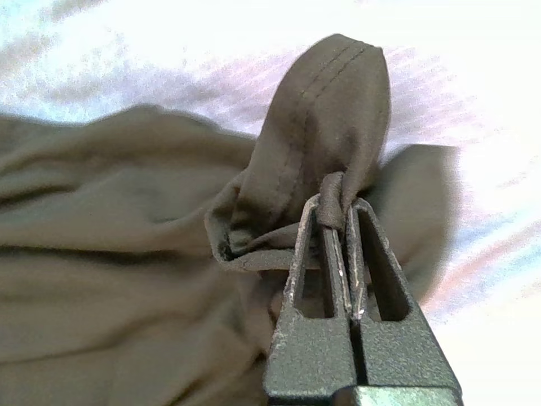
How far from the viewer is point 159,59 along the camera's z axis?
0.22 m

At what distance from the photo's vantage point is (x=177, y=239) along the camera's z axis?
19.7cm

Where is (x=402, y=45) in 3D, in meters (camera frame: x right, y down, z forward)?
(0.072, -0.086, 0.191)

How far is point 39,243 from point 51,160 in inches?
1.82

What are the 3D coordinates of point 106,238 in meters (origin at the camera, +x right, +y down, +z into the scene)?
(-0.086, 0.019, 0.201)

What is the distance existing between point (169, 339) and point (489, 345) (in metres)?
0.18

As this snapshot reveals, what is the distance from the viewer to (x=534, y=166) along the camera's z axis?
185 millimetres

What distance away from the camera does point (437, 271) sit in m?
0.19

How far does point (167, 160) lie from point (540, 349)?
235mm

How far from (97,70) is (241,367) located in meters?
0.19

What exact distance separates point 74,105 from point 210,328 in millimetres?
156

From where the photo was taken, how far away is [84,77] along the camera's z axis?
0.23 meters

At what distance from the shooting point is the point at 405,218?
162mm

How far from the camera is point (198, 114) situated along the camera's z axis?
0.21 meters

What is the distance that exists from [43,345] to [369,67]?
230 mm

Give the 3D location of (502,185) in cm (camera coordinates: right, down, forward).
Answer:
(13.1, -1.0, 19.1)

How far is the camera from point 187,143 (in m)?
0.20

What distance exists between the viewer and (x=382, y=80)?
0.13 meters
